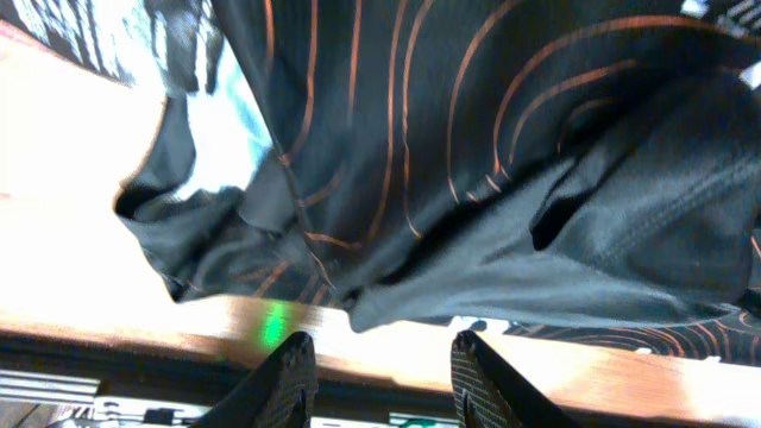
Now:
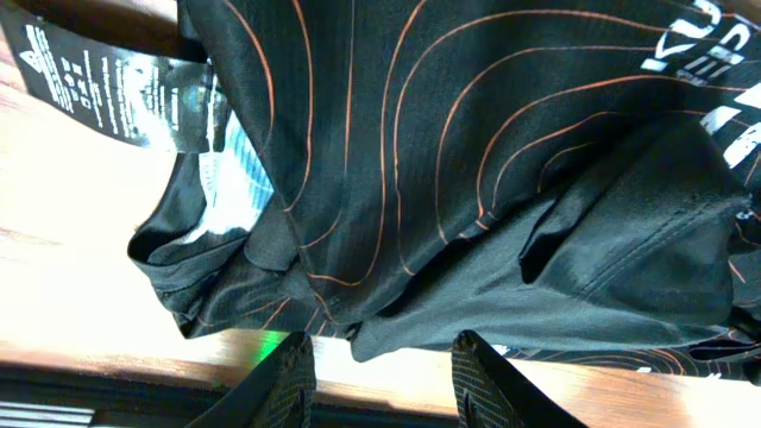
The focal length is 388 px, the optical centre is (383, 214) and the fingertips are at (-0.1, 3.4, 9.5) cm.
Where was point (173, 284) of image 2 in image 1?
[161, 244]
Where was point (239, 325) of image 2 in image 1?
[232, 290]
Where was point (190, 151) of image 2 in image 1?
[180, 94]
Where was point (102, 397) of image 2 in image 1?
[108, 369]
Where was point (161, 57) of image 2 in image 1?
out of view
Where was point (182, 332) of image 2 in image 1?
[172, 296]
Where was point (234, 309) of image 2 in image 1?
[227, 273]
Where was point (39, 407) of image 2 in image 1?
[45, 376]
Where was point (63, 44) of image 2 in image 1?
out of view
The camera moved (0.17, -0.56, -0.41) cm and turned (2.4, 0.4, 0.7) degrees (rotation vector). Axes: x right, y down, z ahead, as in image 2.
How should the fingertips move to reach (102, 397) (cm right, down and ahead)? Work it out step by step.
In image 1: (108, 369)
Lens distortion: small
Without the rotation = (108, 369) rotated by (-2.4, -0.4, -0.7) degrees = (101, 392)
Parallax in y = 392 − 397 = -5 px, too small to triangulate
Depth ≈ 24.5 cm
Right of the camera ≈ -18.0 cm
Down from the camera ≈ 11.7 cm
From the fingertips = (right, down, depth) − fingertips = (-18.0, 11.7, 24.5) − (-0.1, 3.4, 9.5) = (-17.9, 8.3, 15.0) cm
Would the fingertips close on that exact spot? no
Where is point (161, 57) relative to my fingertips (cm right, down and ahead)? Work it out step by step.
In image 1: out of view, so can't triangulate
Depth ≈ 9.8 cm
Right of the camera = (x − centre x) × depth ÷ focal length = (161 − 383) × 9.8 ÷ 388 = -5.6 cm
Down from the camera = (y − centre y) × depth ÷ focal length = (57 − 214) × 9.8 ÷ 388 = -4.0 cm
From the fingertips = (right, down, depth) − fingertips = (-5.6, -4.0, 9.8) − (-0.1, 3.4, 9.5) = (-5.5, -7.4, 0.3) cm
Would the fingertips close on that exact spot? no
